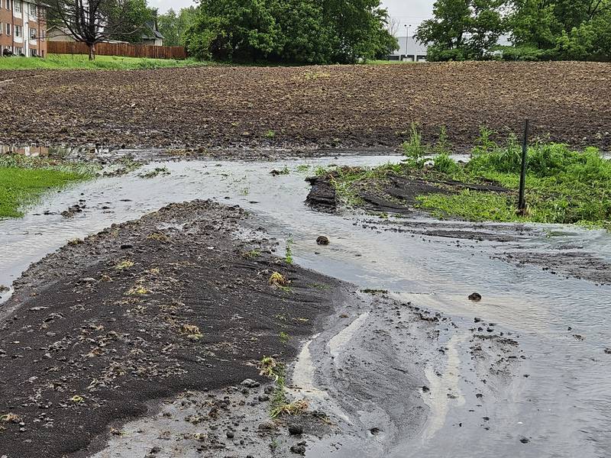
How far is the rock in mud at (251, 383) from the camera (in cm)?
604.3
